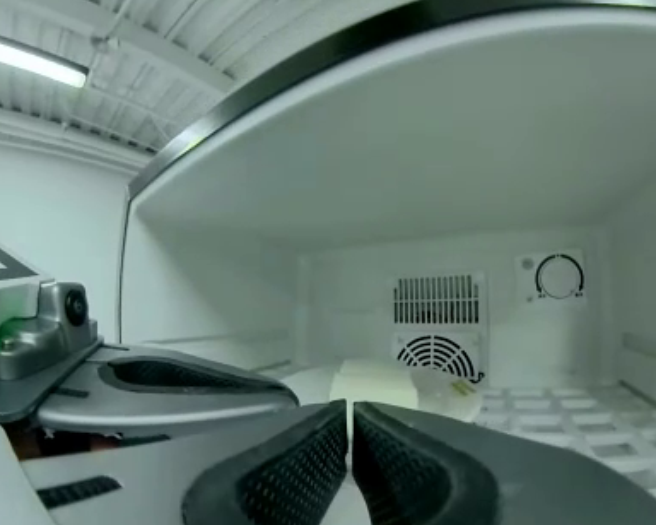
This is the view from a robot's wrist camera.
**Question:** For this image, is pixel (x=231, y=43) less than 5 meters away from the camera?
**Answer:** yes

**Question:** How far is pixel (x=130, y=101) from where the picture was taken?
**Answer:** 2.31 meters

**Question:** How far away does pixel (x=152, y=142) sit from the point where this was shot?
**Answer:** 3.21 meters

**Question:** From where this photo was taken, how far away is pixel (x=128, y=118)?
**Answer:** 2.63 meters

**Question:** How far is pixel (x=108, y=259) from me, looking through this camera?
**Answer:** 2.94 meters

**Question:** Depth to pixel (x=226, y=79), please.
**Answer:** 2.29 meters

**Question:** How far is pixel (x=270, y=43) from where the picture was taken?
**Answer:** 1.94 meters

